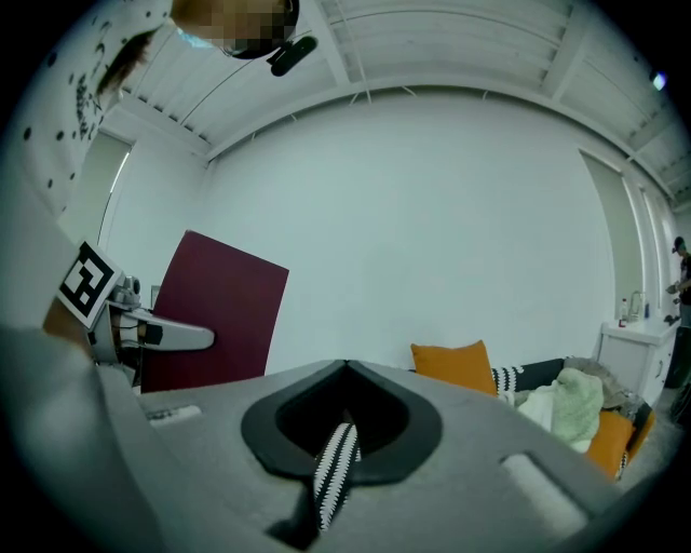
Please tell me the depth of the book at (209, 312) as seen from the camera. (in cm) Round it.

approximately 17 centimeters

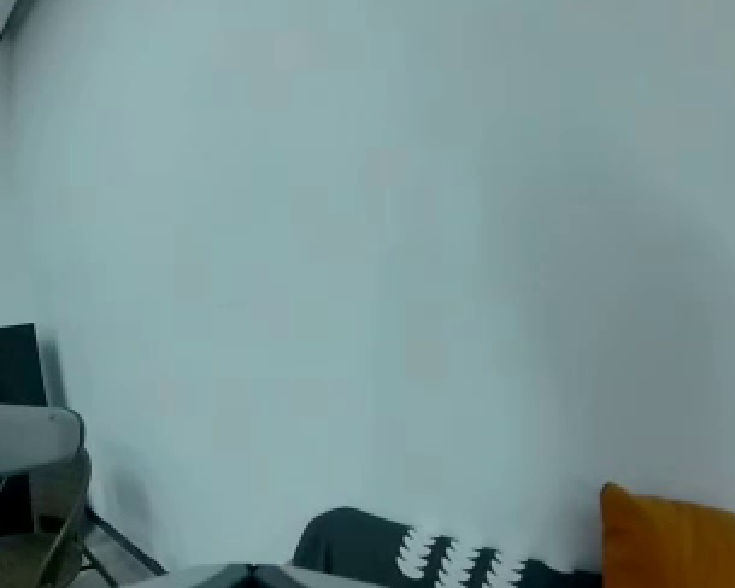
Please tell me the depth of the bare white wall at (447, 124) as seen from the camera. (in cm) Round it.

approximately 49 centimeters

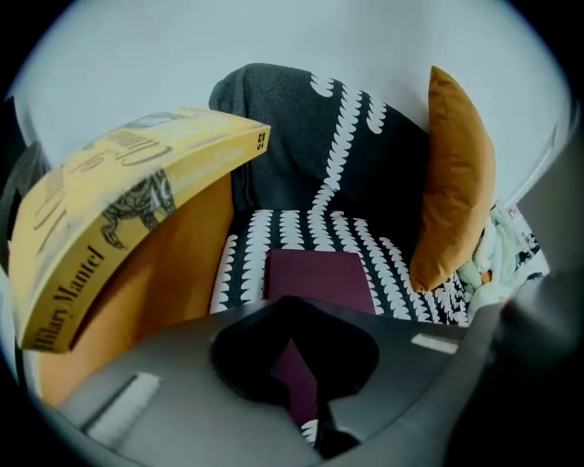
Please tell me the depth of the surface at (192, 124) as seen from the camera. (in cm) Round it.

approximately 9 centimeters

